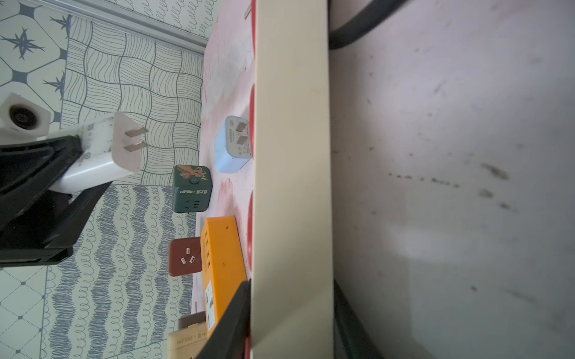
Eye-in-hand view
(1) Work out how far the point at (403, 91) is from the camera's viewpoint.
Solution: It's 7 centimetres away.
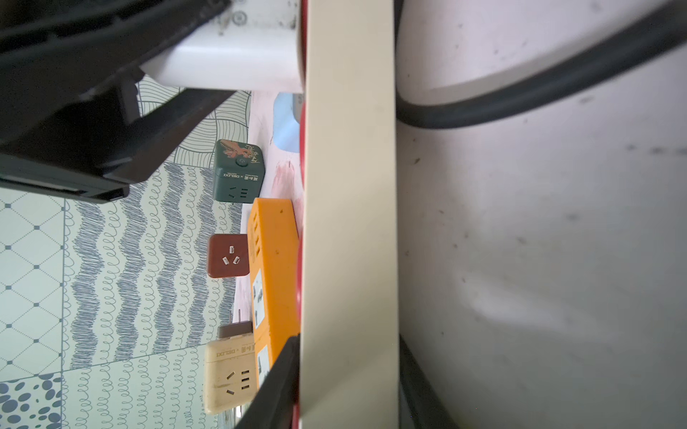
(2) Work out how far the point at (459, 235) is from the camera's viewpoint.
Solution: It's 8 centimetres away.
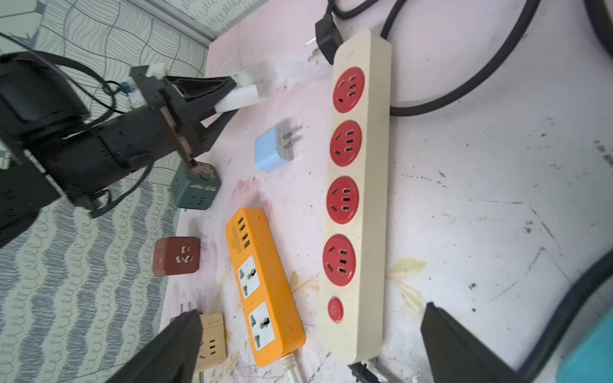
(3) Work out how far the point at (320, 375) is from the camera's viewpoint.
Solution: It's 24 centimetres away.
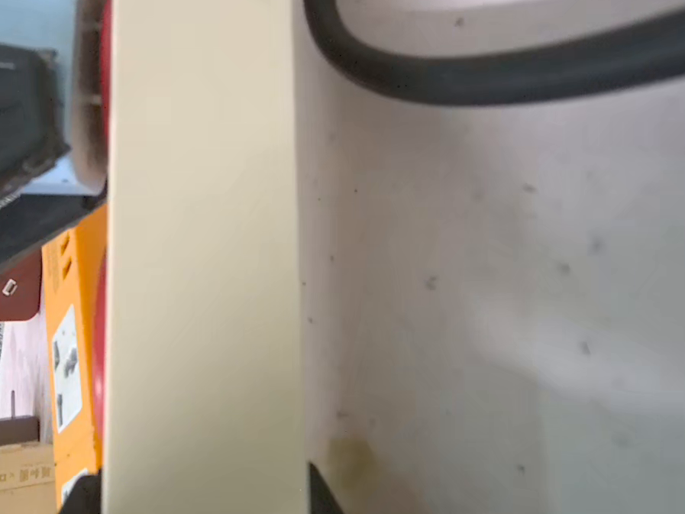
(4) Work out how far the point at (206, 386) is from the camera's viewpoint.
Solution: It's 7 centimetres away.
